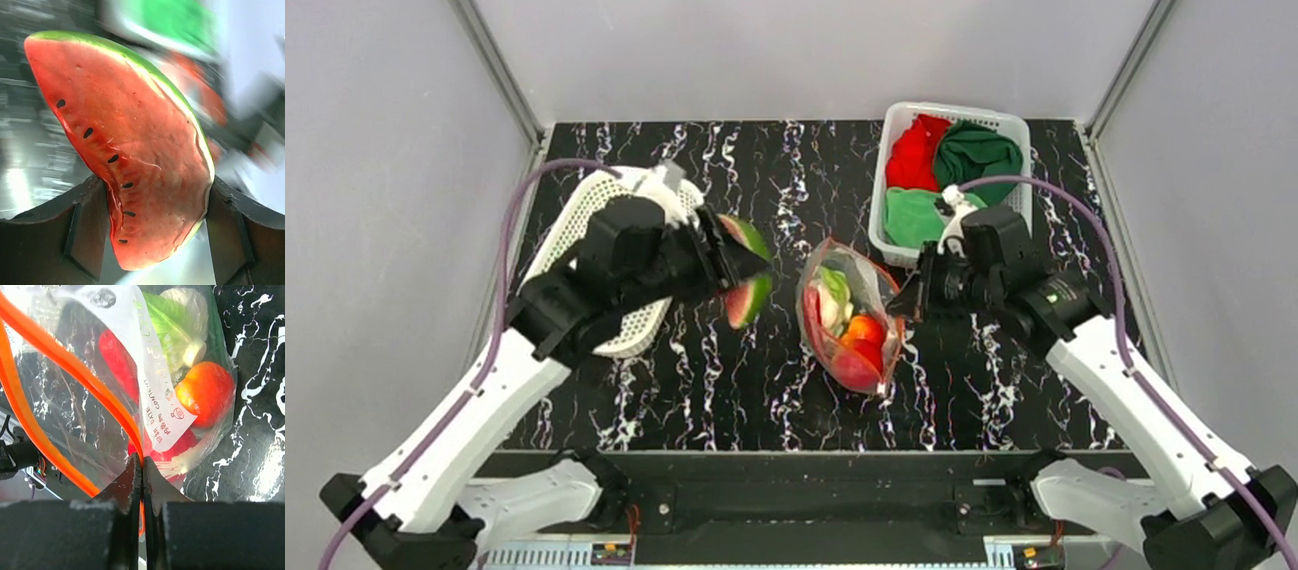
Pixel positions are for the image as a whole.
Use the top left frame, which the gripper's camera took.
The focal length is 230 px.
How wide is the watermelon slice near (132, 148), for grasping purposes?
about 2.2 inches
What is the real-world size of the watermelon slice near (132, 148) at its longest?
about 4.5 inches
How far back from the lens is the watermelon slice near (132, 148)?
about 4.2 inches
